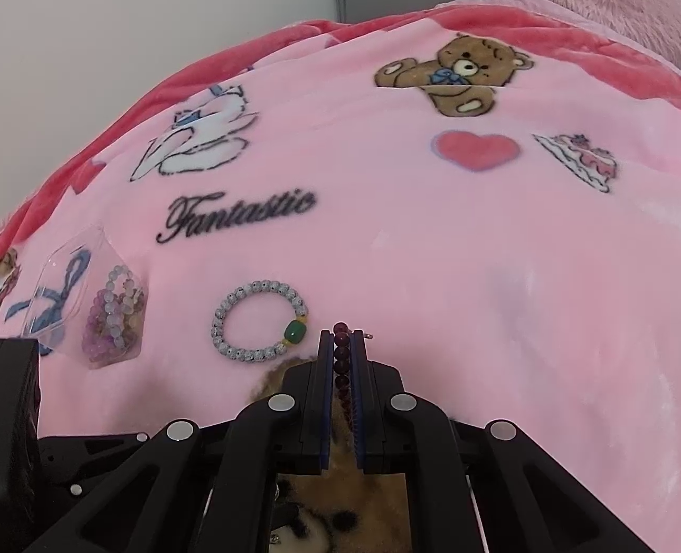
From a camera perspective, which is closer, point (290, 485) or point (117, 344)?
point (290, 485)

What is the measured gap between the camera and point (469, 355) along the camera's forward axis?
6.66 inches

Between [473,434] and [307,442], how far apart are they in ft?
0.137

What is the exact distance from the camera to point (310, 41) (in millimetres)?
535

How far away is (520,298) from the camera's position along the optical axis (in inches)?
7.01

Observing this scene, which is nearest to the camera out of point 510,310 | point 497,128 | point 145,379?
point 510,310

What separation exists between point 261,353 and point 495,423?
155 mm

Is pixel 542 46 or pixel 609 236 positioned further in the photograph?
pixel 542 46

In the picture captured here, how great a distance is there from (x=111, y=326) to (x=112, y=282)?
1.44 inches

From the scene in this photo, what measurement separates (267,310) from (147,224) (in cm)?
18.8

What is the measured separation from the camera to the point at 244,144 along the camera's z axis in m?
0.335

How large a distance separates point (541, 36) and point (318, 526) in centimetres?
60.3

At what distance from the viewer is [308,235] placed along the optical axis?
0.799ft

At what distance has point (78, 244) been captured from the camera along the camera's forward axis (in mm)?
308

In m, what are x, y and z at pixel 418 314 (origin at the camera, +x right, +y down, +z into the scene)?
(0.047, 0.023, 0.191)

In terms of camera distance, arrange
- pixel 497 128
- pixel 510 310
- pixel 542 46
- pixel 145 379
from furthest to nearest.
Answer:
pixel 542 46, pixel 497 128, pixel 145 379, pixel 510 310

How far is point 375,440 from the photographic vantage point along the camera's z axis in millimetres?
69

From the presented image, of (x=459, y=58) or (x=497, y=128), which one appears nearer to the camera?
(x=497, y=128)

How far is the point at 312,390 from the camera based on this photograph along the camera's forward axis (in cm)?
8.5

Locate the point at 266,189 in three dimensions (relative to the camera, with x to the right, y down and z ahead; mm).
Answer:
(-67, -78, 281)

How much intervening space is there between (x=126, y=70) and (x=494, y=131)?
0.787 m

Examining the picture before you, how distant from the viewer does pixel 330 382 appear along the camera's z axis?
8.9 centimetres

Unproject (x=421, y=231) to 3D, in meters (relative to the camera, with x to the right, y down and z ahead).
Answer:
(0.057, -0.031, 0.222)
